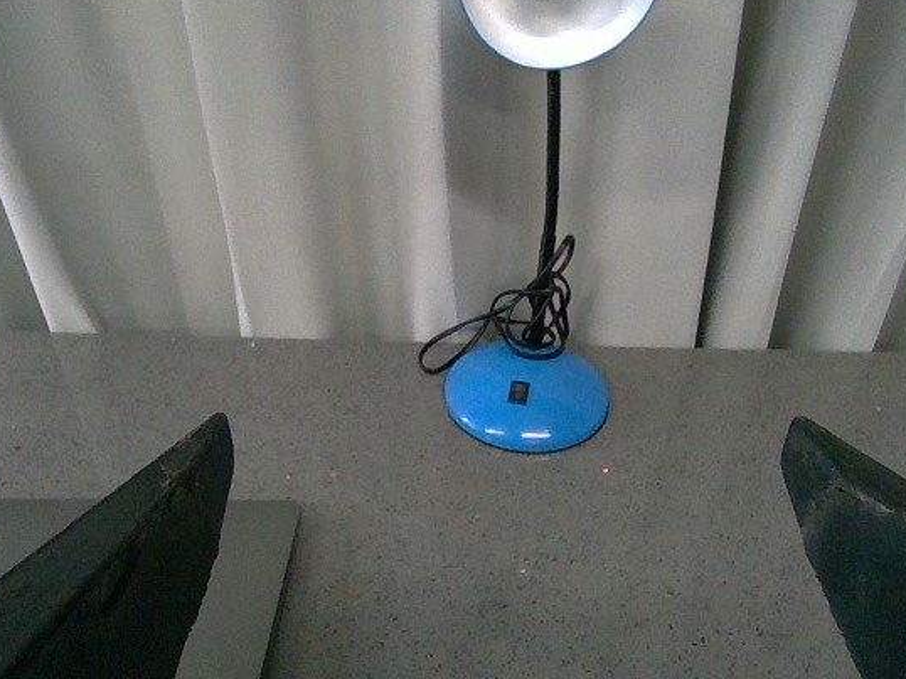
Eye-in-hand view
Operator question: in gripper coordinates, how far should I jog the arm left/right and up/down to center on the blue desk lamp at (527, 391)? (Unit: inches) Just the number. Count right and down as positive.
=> (+2.4, +10.7)
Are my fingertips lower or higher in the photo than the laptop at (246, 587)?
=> higher
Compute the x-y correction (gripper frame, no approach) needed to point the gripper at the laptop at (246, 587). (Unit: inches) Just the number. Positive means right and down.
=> (-4.9, +11.5)
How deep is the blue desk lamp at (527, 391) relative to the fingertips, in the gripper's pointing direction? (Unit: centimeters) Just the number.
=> 34.1
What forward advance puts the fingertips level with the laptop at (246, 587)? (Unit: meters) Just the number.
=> 0.181
